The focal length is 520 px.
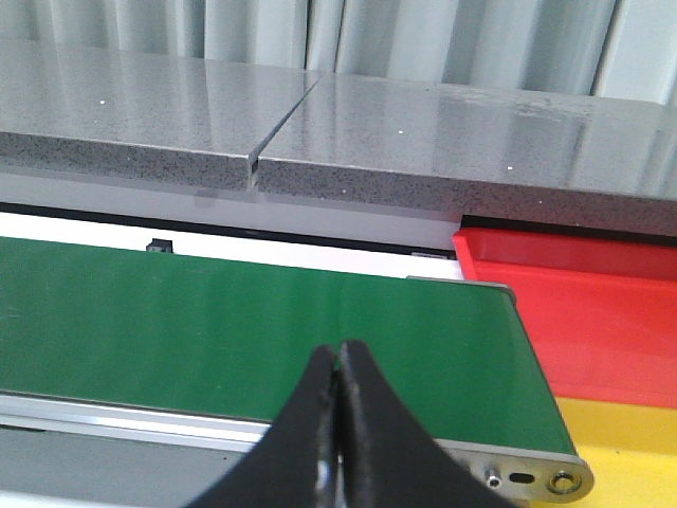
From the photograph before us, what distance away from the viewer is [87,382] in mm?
258

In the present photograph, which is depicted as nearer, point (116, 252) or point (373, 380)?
point (373, 380)

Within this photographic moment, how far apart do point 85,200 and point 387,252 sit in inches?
13.16

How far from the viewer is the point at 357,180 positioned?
51.0cm

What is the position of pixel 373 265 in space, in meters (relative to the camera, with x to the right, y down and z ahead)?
(0.033, 0.022, 0.523)

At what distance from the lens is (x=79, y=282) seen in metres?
0.336

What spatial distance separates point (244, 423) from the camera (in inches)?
9.57

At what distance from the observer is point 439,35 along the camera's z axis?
967mm

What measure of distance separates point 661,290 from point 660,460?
0.805ft

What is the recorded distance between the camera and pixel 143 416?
24.5cm

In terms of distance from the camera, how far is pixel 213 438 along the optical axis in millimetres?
245

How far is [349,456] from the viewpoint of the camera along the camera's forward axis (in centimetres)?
9.1

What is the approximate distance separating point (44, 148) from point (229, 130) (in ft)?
0.607

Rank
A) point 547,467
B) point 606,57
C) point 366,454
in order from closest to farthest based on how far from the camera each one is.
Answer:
point 366,454, point 547,467, point 606,57

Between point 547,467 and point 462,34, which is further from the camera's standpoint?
point 462,34

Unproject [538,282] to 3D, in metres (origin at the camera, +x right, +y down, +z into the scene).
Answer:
(0.195, 0.038, 0.515)

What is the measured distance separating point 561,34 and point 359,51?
37.9 centimetres

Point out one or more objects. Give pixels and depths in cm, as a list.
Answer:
- yellow tray (624, 445): 32.5 cm
- red tray (592, 307): 48.1 cm
